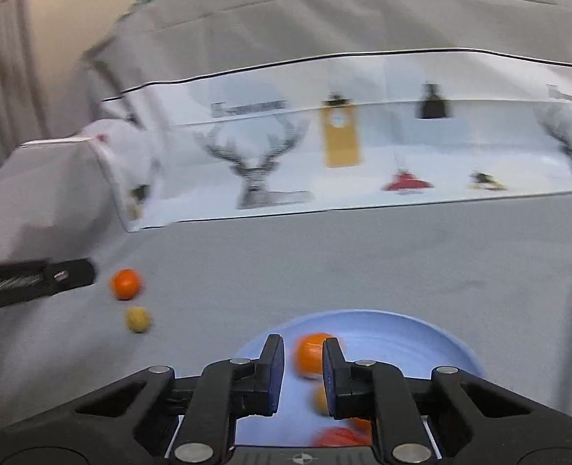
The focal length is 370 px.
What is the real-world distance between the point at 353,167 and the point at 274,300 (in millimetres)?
333

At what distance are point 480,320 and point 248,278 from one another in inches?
9.99

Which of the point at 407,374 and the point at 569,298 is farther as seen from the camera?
the point at 569,298

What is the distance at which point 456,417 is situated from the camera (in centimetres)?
6.7

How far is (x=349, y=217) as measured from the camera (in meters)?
0.521

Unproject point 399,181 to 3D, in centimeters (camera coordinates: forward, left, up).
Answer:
(59.1, -18.6, 8.5)

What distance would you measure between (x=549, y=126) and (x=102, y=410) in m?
0.741

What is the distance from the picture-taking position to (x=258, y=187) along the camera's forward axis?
64.2cm

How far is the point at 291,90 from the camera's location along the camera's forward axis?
0.623 meters

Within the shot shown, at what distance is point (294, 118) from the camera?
0.635 meters

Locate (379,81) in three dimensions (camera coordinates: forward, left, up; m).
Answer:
(0.586, -0.157, 0.261)

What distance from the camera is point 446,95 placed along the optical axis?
567 millimetres

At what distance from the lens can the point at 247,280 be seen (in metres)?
0.419

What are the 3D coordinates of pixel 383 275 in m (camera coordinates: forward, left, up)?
(0.390, -0.105, -0.045)

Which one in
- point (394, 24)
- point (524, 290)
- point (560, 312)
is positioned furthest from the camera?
point (394, 24)

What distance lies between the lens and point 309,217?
1.768 feet

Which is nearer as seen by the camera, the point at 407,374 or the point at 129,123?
the point at 407,374

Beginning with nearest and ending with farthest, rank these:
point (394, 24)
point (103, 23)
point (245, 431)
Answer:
point (245, 431)
point (394, 24)
point (103, 23)

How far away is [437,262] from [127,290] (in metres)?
0.358

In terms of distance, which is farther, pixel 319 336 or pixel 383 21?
pixel 383 21

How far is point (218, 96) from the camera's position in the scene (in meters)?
0.637

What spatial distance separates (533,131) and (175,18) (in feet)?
2.316

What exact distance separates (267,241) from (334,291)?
0.143 metres
